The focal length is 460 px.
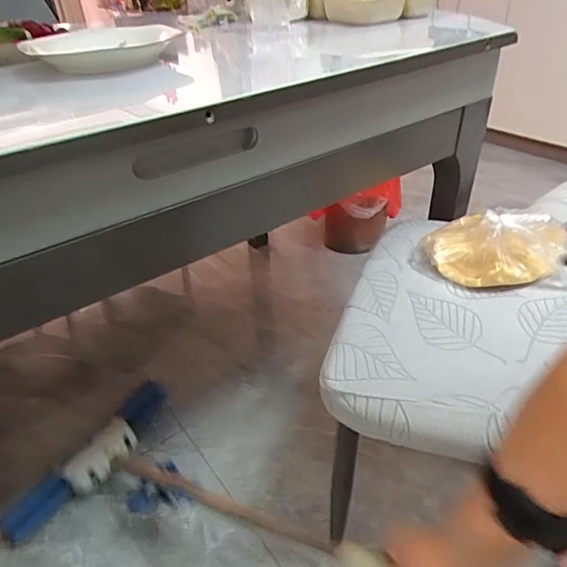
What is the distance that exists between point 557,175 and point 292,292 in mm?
1321

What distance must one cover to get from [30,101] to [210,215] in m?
0.256

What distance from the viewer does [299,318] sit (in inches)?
49.58

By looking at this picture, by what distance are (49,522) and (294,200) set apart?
748 mm

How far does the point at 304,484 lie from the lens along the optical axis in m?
0.889

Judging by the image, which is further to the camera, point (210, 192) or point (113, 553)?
point (113, 553)

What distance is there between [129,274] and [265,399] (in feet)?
2.048

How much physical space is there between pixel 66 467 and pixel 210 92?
0.846 m

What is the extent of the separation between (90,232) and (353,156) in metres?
0.349

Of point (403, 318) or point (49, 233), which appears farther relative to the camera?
point (403, 318)

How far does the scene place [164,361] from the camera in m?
1.146

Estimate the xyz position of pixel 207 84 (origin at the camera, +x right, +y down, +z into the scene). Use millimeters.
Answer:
(-179, -469, 1071)

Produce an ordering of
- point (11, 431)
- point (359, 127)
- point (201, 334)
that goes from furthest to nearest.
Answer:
point (201, 334) > point (11, 431) > point (359, 127)

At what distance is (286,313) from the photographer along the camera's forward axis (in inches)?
49.58

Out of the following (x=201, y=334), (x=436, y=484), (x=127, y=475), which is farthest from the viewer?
(x=201, y=334)

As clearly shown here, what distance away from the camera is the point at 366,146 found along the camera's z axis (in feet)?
2.035

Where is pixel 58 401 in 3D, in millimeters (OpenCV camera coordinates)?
(-532, 278, 1077)

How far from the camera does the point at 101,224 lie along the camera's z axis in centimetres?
44.4

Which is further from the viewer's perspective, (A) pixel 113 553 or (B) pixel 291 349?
(B) pixel 291 349

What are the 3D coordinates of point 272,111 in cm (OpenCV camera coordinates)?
(-1.2, -18.0, 47.5)

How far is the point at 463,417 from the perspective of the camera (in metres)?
0.468

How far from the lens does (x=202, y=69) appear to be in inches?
40.30

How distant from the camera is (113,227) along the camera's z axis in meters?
0.455
